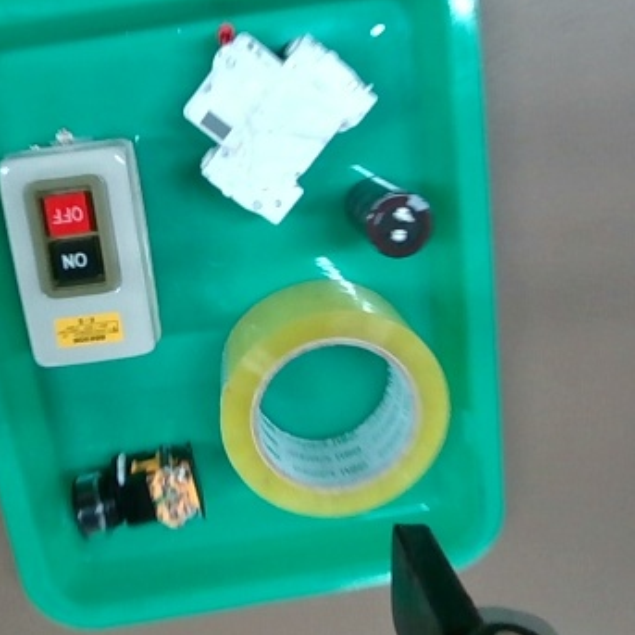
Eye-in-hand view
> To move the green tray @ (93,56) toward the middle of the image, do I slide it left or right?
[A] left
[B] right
[B]
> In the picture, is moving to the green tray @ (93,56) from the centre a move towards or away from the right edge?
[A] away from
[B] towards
[A]
